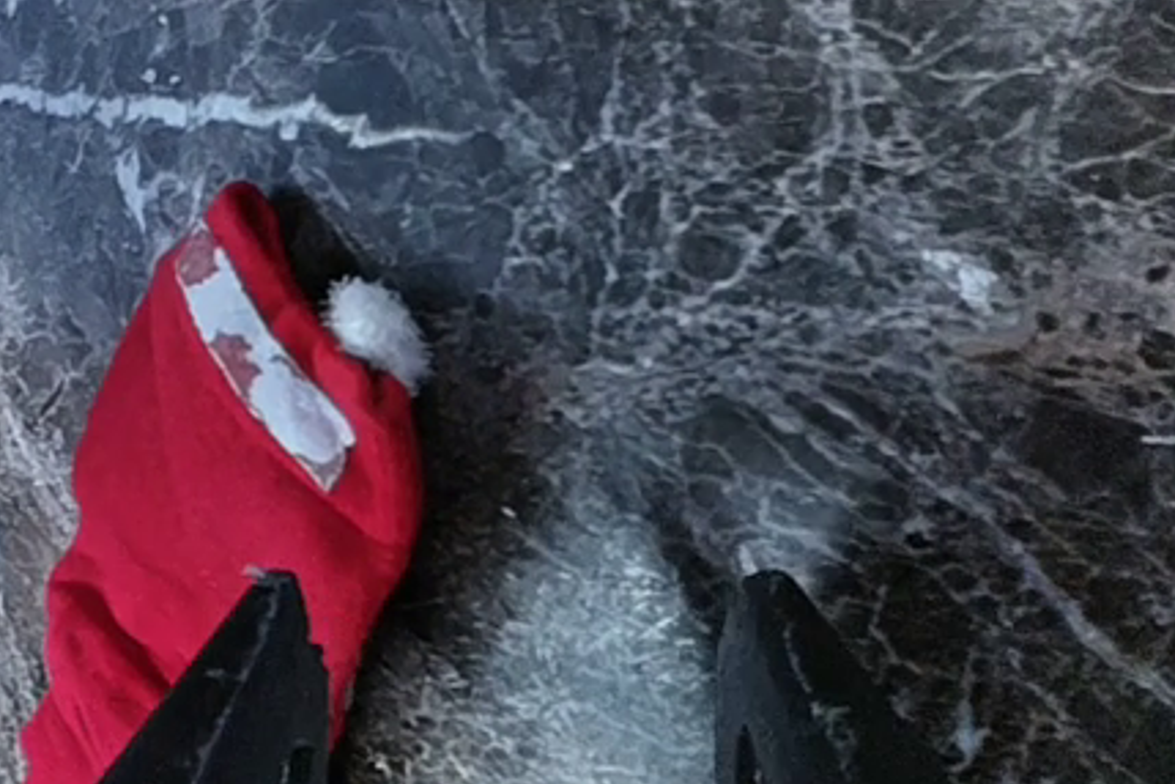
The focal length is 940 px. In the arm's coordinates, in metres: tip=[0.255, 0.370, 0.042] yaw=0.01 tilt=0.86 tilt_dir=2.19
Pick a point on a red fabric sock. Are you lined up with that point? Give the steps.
Red fabric sock: pixel (198, 500)
Spot straight below the gripper: (684, 562)
Gap right in the picture: about -0.064 m
Gap up in the picture: about 0.004 m
Picture right, in the arm's axes = (cos(yaw), sin(yaw)) = (cos(0.01), sin(0.01)) = (1.000, 0.010)
Picture up, in the arm's axes = (-sin(yaw), cos(yaw)) = (-0.010, 1.000)
Move = gap right * picture right + gap up * picture up = -0.064 * (1.000, 0.010) + 0.004 * (-0.010, 1.000) = (-0.064, 0.003) m
New position = tip + move = (0.255, 0.370) + (-0.064, 0.003) = (0.191, 0.373) m
Length of the move = sqrt((-0.064)^2 + 0.003^2) = 0.064 m
Lined up (within 0.02 m)? 0.064 >= 0.02, so no
